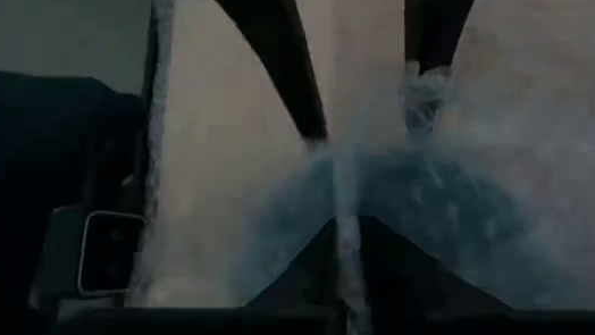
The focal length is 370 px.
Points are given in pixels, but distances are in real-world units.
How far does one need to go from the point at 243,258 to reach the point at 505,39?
19.9 cm

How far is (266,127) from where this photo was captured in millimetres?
236

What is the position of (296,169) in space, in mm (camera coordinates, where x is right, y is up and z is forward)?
(0, -1, 222)

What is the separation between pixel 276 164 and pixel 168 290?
100mm

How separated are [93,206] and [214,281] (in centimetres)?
7.8

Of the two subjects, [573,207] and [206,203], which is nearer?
[573,207]

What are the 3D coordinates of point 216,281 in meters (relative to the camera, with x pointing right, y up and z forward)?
(-0.048, -0.067, 0.219)

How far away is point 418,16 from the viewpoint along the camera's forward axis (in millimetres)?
108

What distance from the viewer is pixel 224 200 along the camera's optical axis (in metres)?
0.23

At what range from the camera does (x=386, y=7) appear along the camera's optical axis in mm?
235

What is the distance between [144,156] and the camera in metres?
0.25

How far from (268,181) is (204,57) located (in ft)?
0.34

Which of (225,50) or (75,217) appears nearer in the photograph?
(75,217)

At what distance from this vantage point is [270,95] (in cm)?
24.1

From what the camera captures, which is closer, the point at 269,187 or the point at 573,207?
the point at 573,207

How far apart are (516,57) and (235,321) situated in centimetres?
22.6

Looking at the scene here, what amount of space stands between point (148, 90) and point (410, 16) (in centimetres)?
21.4

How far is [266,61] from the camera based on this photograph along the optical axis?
0.12m

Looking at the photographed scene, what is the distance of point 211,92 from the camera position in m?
0.25

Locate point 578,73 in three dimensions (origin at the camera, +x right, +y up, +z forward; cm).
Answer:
(15.5, 5.2, 19.4)

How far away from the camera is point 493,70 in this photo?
202 millimetres
